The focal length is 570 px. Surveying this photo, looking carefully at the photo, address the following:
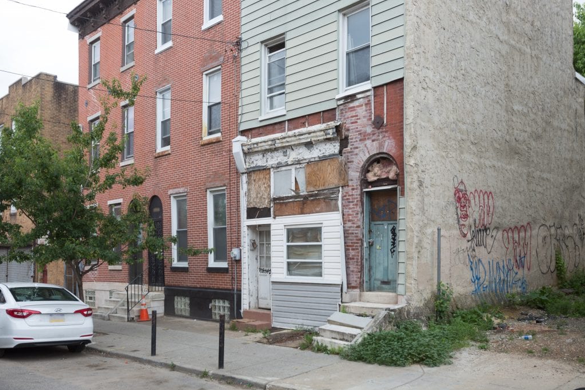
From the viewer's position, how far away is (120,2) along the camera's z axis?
19850 millimetres

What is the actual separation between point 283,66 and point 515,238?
7.02m

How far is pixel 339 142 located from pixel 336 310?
139 inches

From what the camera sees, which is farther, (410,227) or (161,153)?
(161,153)

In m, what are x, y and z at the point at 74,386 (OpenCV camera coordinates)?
(-3.27, 2.87, 8.60)

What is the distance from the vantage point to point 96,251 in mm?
13005

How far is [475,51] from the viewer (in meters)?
12.7

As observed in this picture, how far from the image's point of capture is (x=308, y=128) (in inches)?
503

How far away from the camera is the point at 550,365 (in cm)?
861

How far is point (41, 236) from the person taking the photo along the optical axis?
1330cm

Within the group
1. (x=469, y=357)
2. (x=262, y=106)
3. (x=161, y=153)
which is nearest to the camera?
(x=469, y=357)

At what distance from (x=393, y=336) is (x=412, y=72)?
16.3ft

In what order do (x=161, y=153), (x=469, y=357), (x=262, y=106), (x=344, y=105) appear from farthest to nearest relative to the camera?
(x=161, y=153), (x=262, y=106), (x=344, y=105), (x=469, y=357)

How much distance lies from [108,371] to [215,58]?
9027 mm

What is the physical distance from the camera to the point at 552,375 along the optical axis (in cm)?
807

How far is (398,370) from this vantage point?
8.77 m

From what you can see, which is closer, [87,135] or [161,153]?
[87,135]

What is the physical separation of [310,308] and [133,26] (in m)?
12.3

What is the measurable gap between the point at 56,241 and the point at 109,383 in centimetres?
544

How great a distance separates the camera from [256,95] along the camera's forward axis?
14470mm

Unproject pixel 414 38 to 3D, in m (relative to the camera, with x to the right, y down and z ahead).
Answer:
(2.34, -3.01, 10.97)

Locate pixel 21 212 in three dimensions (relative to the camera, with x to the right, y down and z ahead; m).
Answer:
(-6.34, 0.40, 13.40)
